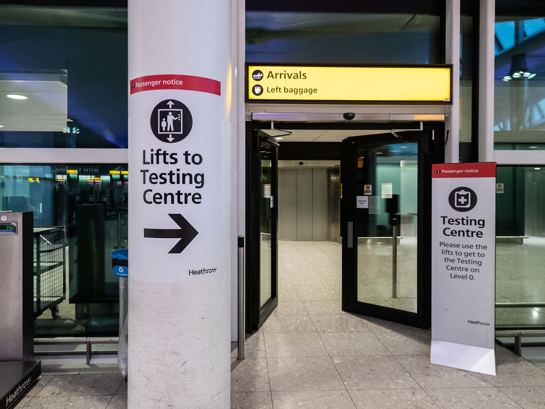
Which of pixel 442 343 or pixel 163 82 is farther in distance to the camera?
pixel 442 343

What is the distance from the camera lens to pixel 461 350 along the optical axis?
289 cm

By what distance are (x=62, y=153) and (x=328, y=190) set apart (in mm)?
7370

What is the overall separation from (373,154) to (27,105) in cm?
373

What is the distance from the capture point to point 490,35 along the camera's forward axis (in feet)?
11.5

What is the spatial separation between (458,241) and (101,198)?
3423 mm

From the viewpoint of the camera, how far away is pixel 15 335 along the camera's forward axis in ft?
9.16

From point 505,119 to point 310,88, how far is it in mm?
2121

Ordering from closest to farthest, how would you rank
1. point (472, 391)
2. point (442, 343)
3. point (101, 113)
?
point (472, 391)
point (442, 343)
point (101, 113)

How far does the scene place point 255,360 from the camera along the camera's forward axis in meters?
2.99

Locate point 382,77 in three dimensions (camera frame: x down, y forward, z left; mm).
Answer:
(-1260, 3428, -1096)

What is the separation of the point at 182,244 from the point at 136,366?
2.19 feet

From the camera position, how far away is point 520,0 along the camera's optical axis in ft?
11.9

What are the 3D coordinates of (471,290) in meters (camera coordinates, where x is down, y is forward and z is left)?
(0.73, 2.90, -1.68)

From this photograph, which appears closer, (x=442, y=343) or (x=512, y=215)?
(x=442, y=343)

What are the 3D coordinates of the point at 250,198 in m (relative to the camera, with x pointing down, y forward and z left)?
(-0.06, 3.64, 0.23)

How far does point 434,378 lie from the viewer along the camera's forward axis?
8.83 feet

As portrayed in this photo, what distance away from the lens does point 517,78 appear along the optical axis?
144 inches

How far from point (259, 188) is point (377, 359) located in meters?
2.07

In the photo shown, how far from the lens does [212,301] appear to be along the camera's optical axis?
1.76 meters

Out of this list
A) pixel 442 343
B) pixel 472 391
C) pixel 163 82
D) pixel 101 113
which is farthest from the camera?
pixel 101 113

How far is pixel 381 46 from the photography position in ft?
12.2

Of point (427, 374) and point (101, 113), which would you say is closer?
point (427, 374)
